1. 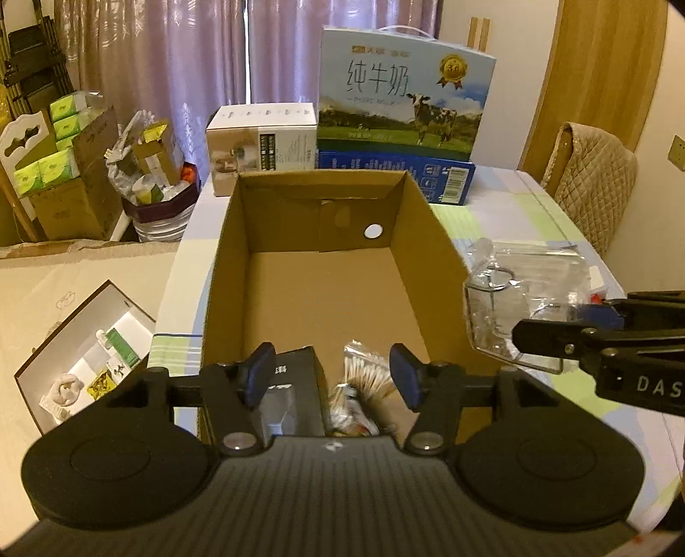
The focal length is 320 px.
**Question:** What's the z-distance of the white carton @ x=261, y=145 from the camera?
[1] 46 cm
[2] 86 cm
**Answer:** 1

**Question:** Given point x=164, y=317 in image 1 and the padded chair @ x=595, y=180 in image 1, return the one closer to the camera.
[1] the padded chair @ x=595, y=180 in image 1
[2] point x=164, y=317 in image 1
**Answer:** 2

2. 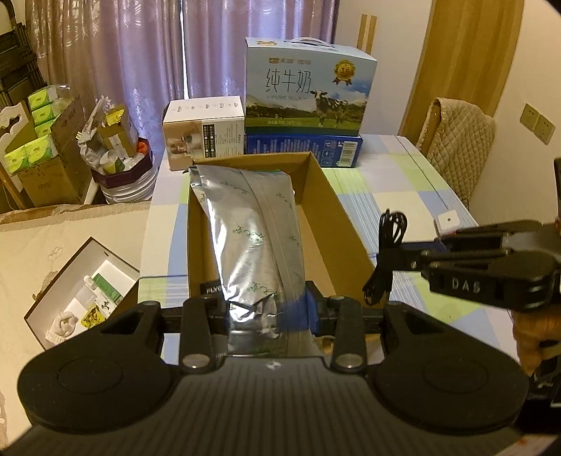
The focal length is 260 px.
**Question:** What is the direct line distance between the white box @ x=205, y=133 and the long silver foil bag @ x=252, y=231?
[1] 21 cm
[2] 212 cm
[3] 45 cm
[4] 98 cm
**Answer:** 3

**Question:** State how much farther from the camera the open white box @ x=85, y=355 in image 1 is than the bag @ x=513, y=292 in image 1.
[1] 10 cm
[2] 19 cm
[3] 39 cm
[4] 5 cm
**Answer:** 3

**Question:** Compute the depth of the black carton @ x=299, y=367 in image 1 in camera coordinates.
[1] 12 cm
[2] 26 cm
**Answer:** 2

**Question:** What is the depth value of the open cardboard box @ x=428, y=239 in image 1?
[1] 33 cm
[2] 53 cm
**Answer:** 1

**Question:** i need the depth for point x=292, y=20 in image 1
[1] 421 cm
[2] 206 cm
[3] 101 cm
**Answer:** 3

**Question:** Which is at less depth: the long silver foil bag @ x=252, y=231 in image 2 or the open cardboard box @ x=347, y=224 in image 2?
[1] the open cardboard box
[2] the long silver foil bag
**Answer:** 2

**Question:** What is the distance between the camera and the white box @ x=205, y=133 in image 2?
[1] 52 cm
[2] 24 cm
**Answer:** 1

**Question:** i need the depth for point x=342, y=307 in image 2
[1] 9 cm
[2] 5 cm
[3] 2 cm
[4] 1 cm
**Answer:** 1

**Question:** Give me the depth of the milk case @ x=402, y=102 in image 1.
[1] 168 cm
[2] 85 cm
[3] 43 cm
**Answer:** 3

